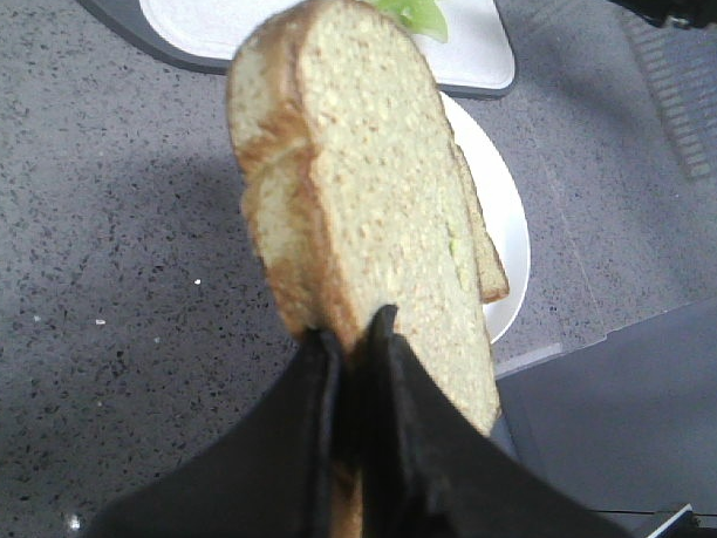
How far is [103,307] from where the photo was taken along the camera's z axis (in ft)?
0.806

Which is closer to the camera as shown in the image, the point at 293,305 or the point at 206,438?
the point at 293,305

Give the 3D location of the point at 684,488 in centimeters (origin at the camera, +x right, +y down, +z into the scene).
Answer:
(59.3, 39.7, 106.9)

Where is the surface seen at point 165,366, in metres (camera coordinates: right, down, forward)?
(-0.084, 0.042, 0.253)

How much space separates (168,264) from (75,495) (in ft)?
0.326

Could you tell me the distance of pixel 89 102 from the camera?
268 millimetres

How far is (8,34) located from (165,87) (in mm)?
70

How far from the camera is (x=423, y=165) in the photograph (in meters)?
0.156

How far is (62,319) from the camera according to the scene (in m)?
0.236

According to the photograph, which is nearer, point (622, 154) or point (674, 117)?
point (622, 154)

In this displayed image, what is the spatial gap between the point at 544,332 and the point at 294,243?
1.044 feet

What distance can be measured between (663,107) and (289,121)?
0.621 meters

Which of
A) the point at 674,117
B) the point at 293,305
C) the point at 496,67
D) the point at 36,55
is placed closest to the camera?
the point at 293,305

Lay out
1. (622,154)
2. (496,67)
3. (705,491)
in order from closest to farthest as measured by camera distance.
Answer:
1. (496,67)
2. (622,154)
3. (705,491)

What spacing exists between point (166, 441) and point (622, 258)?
15.24 inches

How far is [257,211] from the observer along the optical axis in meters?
0.118

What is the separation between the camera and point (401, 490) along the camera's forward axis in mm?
75

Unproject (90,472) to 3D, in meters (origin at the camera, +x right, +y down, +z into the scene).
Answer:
(-0.102, 0.078, 0.226)

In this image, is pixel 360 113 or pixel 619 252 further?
pixel 619 252

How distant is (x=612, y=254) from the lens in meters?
0.471

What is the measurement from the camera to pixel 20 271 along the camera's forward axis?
23.3cm

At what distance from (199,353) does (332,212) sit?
16.9 cm

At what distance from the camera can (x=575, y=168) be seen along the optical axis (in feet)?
1.580
